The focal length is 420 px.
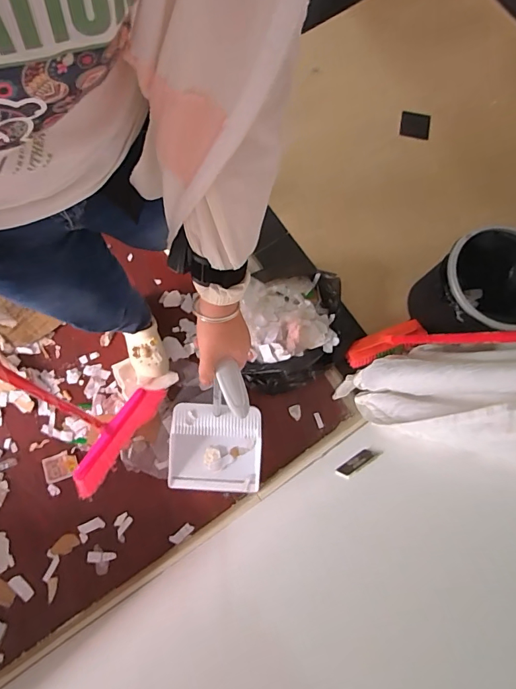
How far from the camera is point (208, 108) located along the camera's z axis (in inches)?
11.33

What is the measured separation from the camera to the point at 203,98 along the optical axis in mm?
282

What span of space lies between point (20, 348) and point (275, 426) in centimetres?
78.2

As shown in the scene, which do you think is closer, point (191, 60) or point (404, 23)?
point (191, 60)

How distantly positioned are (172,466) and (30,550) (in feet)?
1.431

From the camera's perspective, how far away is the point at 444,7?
157.2cm

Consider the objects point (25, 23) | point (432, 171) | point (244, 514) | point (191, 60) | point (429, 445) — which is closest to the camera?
point (25, 23)

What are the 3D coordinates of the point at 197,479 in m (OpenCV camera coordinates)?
(-0.171, 0.366, 1.158)

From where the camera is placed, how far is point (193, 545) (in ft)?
3.672

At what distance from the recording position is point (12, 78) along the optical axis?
7.75 inches

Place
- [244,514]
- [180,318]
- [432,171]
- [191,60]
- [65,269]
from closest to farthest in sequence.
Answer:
[191,60] < [65,269] < [244,514] < [180,318] < [432,171]

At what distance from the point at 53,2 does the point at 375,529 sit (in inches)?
35.62

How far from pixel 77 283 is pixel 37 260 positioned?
0.085 meters

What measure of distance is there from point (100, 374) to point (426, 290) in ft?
3.311

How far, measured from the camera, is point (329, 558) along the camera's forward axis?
90.5 centimetres

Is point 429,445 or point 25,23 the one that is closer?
point 25,23

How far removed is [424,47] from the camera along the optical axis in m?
1.588

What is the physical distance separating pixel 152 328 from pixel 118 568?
64.3 cm

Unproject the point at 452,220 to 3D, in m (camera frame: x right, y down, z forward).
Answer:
(0.650, -0.425, 1.480)

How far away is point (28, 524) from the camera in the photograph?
1.108m

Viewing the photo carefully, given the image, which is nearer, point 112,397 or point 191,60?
point 191,60

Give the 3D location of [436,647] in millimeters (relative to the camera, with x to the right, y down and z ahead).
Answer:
(264, 457, 700)

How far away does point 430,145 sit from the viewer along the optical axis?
5.130ft
